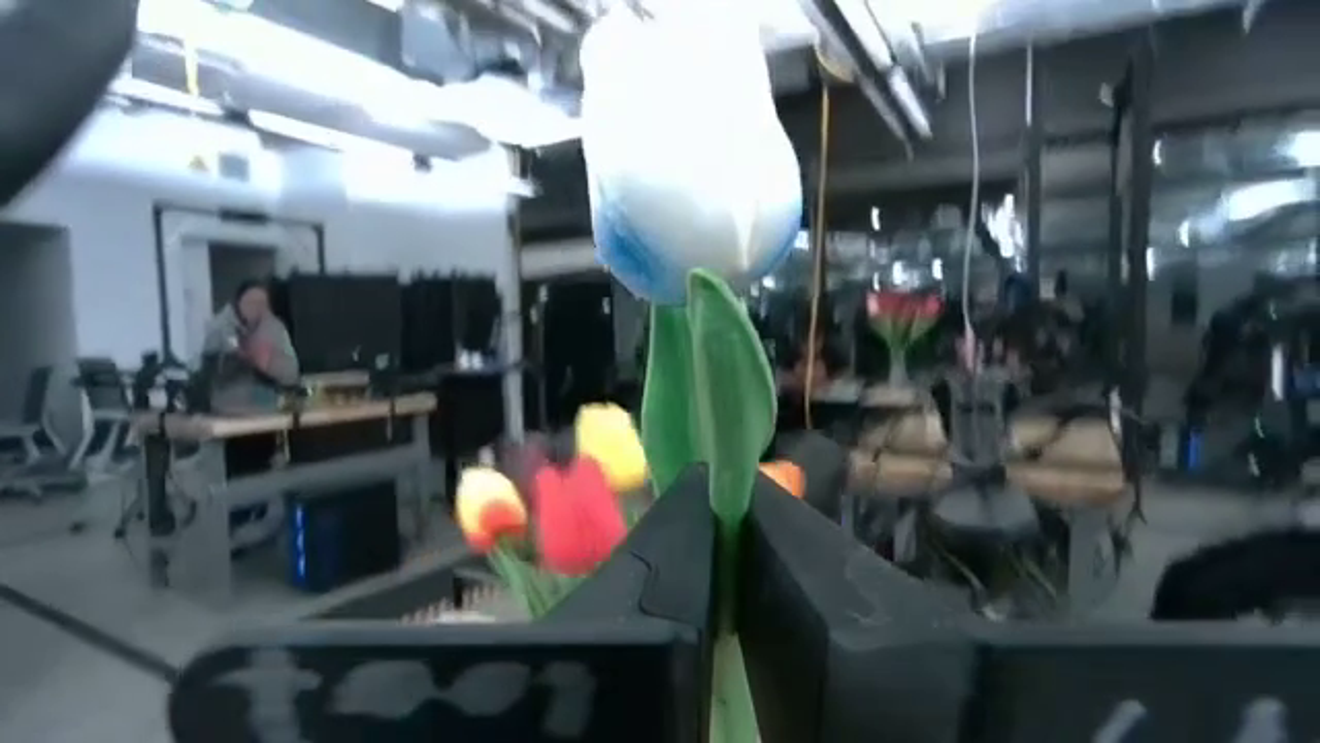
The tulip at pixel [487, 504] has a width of 31 mm.
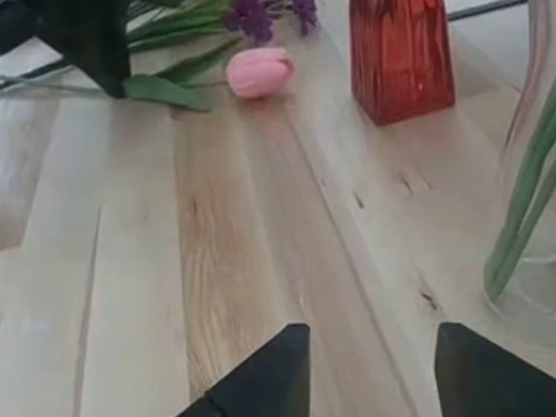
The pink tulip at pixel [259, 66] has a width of 45 mm.
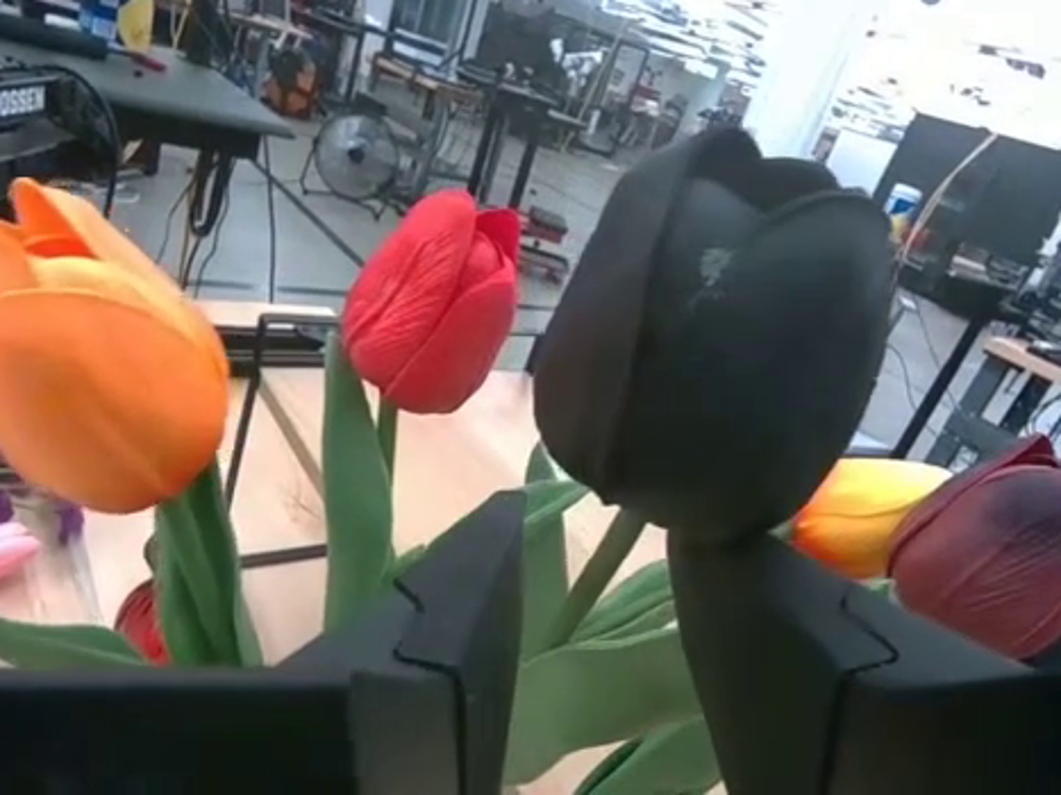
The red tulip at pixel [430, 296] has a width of 33 mm.
